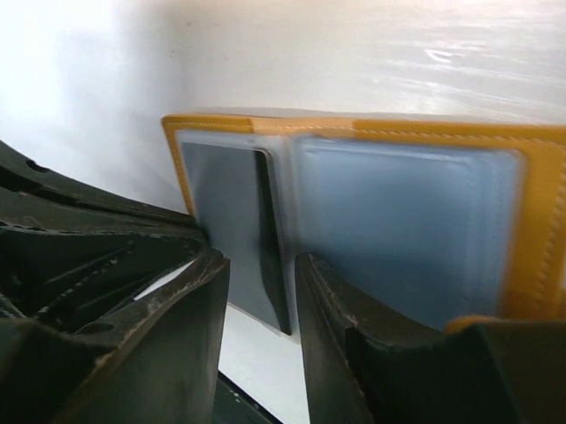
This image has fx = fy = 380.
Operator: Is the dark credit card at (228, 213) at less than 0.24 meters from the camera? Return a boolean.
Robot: true
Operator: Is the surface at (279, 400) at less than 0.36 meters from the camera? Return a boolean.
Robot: true
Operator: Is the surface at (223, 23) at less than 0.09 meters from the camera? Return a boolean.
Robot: false
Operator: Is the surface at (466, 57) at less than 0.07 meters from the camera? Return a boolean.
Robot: false
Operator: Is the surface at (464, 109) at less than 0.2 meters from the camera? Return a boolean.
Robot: true
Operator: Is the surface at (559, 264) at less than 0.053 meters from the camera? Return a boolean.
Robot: false
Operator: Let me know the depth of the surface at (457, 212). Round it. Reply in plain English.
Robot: It's about 0.11 meters away.
